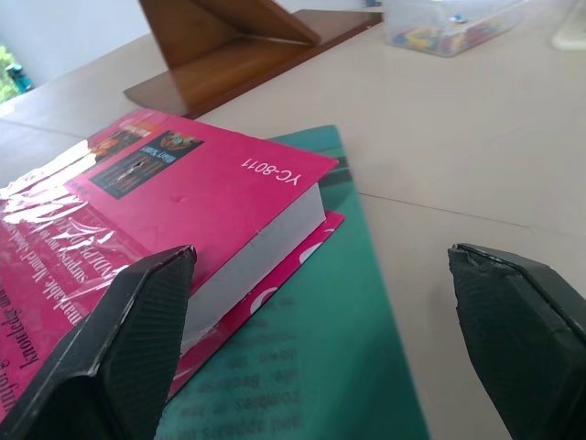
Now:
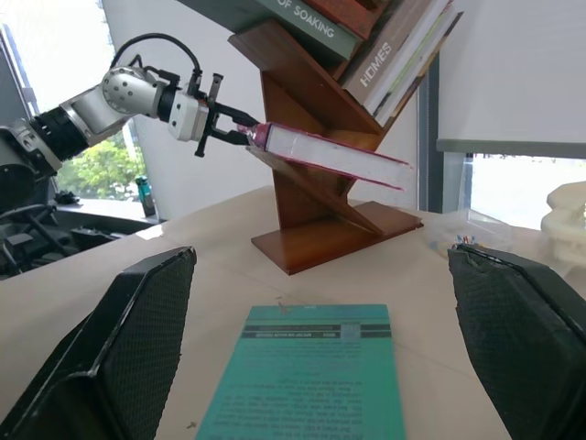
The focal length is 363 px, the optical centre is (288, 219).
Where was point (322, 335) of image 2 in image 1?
hidden
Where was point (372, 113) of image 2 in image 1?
out of view
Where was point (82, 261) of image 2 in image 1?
out of view
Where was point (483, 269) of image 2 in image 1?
on the gripper
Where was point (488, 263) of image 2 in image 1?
on the gripper
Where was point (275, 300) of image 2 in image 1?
hidden
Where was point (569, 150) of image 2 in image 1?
out of view
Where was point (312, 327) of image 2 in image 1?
hidden
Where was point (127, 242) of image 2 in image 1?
out of view
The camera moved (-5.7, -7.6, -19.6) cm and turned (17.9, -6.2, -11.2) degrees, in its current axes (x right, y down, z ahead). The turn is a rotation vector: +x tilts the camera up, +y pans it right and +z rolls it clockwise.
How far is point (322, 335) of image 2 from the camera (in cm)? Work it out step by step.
In image 1: hidden, so can't triangulate
Depth: about 38.3 cm
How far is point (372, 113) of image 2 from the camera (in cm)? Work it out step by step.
In image 1: out of view, so can't triangulate
Depth: about 54.4 cm
